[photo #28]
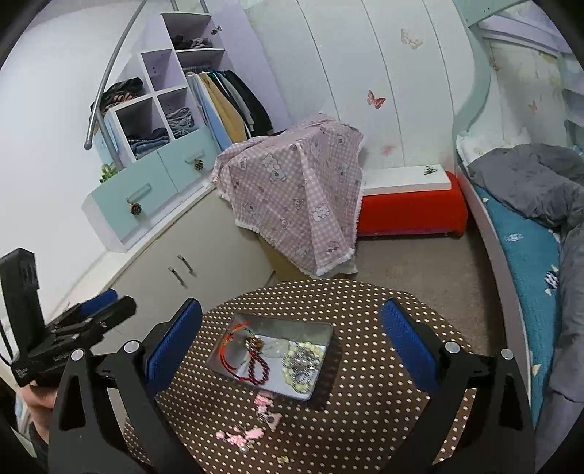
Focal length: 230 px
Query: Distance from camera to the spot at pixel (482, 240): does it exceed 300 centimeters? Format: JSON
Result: {"result": false}
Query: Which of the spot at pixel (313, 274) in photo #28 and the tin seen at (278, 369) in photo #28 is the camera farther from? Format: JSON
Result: {"result": "spot at pixel (313, 274) in photo #28"}
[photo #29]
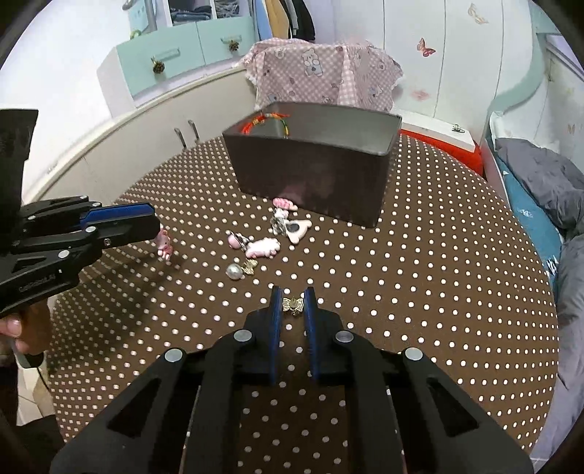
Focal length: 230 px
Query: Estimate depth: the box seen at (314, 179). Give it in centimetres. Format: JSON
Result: {"result_cm": 16.7}
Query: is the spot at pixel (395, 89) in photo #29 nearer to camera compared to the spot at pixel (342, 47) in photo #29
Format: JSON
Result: {"result": false}
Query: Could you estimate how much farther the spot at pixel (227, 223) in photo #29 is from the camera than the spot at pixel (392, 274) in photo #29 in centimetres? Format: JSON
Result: {"result_cm": 5.2}
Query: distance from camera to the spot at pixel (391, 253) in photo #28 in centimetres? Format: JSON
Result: {"result_cm": 129.4}
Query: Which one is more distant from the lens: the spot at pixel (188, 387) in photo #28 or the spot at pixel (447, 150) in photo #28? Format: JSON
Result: {"result": "spot at pixel (447, 150) in photo #28"}
